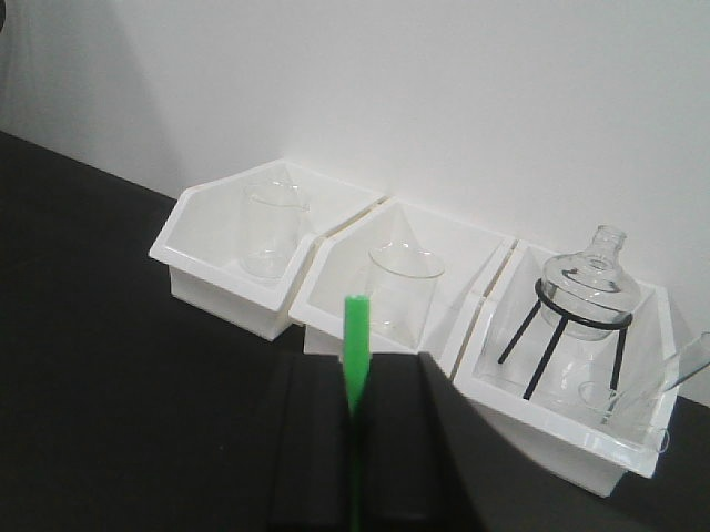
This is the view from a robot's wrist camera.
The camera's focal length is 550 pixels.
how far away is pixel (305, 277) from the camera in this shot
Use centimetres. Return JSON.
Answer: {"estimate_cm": 51.8}
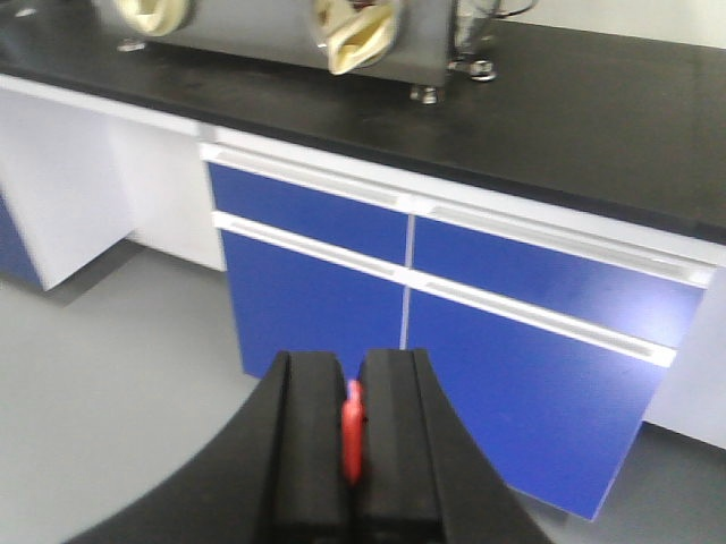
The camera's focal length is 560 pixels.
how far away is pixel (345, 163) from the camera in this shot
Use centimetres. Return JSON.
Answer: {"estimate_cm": 83.2}
